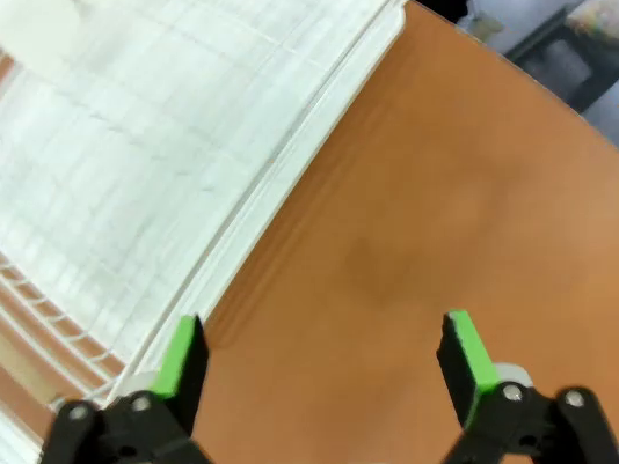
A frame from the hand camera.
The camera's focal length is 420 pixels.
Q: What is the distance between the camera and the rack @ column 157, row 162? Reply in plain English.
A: 36.4 centimeters, roughly.
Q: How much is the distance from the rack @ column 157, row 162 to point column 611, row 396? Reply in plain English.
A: It's about 52.0 centimeters.
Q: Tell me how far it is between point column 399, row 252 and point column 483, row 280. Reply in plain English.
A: It comes to 8.4 centimeters.
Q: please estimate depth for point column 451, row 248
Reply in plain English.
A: Depth: 36.0 centimeters.
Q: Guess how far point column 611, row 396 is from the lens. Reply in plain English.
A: The camera is 34.0 centimeters from point column 611, row 396.
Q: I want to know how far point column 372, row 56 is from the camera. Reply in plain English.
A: 36.3 centimeters, roughly.
